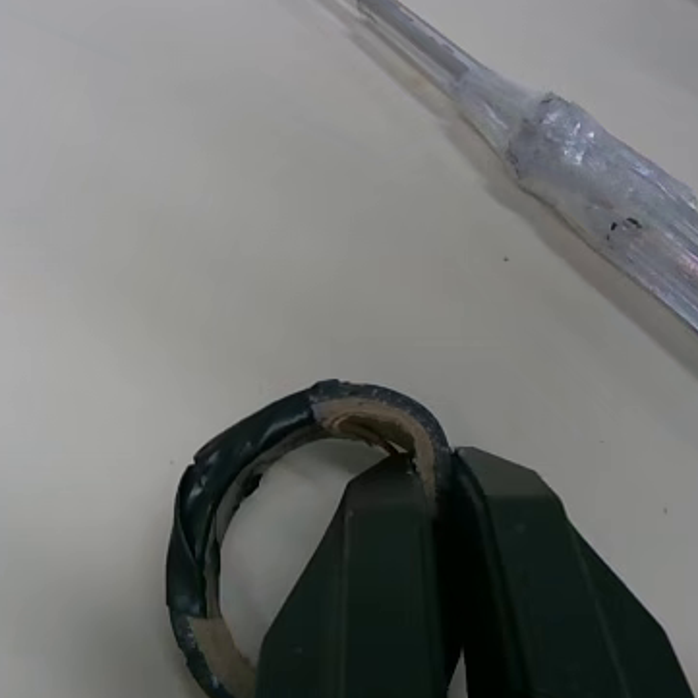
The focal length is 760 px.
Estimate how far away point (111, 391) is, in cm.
10.9
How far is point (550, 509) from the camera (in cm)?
7.7
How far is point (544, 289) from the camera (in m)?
0.117
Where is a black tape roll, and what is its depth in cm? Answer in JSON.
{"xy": [372, 414], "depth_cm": 9.6}
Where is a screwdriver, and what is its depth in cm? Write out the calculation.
Pixel: (635, 215)
Endpoints: (567, 219), (629, 147)
Span in pixels = √((629 − 567)² + (219 − 147)²) = 95 px
True span ≈ 1.4 cm
Distance from the camera = focal length × true span / span in pixels = 760 × 1.4 / 95 = 11.2 cm
